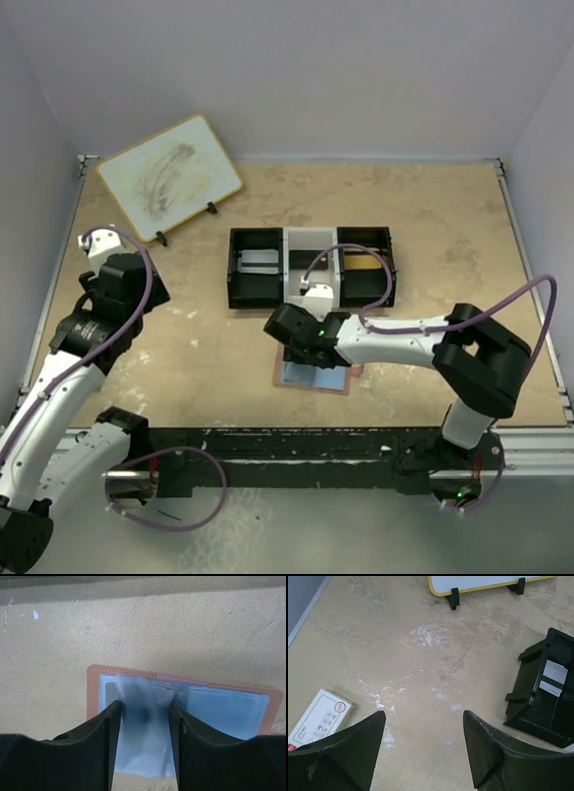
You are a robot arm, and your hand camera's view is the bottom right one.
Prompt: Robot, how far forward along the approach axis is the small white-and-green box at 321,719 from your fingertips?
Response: roughly 6 centimeters

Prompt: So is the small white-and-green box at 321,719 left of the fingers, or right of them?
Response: left

